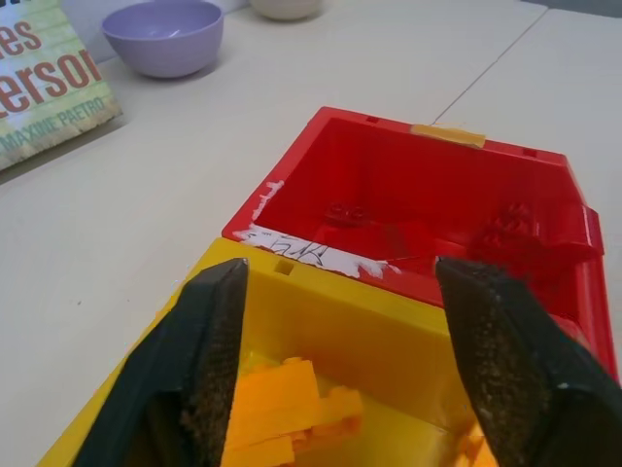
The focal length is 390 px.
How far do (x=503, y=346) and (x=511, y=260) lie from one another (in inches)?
6.40

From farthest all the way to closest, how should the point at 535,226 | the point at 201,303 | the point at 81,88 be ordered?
the point at 81,88, the point at 535,226, the point at 201,303

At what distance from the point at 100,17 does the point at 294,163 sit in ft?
1.489

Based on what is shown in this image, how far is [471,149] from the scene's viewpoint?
20.4cm

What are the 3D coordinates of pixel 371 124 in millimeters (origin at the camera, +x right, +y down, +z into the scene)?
(35, -64, 222)

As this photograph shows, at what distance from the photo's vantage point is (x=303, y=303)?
0.505 ft

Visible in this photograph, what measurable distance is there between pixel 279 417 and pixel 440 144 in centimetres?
15.9

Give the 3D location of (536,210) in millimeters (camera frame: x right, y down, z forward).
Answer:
(121, -13, 204)

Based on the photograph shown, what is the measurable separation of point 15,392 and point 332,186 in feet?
0.712

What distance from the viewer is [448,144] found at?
0.208 metres

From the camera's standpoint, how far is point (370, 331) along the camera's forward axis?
147 millimetres

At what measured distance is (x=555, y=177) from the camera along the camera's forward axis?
0.191 m

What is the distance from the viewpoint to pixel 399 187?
23.8 cm

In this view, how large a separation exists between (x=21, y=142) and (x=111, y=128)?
8.1 cm

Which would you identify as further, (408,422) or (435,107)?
(435,107)

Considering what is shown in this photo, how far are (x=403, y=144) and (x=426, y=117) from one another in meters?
0.191

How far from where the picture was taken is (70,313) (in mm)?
241

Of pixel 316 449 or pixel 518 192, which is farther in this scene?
pixel 518 192

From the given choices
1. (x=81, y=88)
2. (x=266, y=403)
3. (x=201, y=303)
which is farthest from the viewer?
(x=81, y=88)

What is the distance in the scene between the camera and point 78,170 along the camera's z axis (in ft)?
1.122

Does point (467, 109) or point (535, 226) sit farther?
point (467, 109)

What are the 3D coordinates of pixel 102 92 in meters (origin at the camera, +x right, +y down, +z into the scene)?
(-0.201, -0.137, 0.365)

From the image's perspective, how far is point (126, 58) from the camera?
43.0cm
